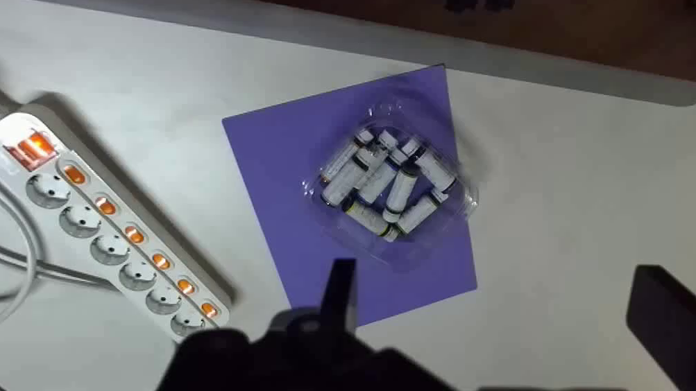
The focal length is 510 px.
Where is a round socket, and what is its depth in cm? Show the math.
Location: (48, 191)
Edge pixels: (48, 174), (48, 208)
Span in pixels = 208 - 174 = 34 px
Physical span ~ 3.5 cm
Distance = focal length * physical span / span in pixels = 510 * 3.5 / 34 = 52.5 cm
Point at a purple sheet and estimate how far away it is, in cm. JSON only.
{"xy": [282, 136], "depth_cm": 58.1}
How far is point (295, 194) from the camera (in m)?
0.617
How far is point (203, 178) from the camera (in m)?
0.583
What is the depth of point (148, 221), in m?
0.562
